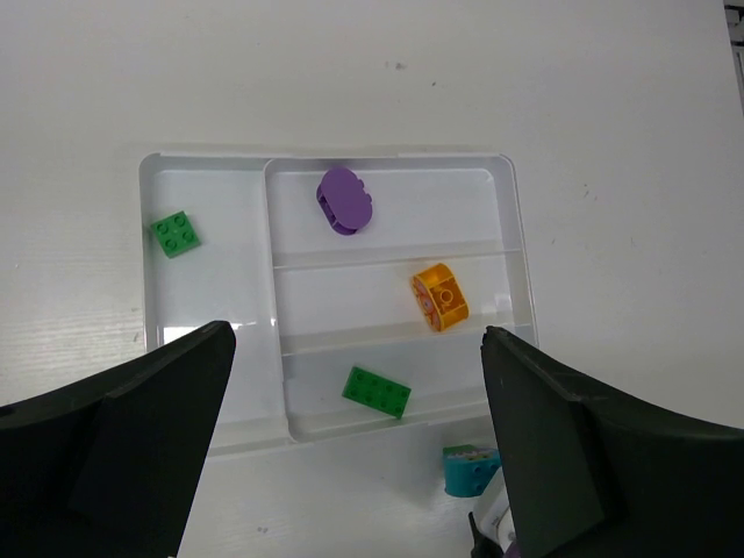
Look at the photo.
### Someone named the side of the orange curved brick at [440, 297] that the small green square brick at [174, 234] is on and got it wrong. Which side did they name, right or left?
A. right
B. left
A

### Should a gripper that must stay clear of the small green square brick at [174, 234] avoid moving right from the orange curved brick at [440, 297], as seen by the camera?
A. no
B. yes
A

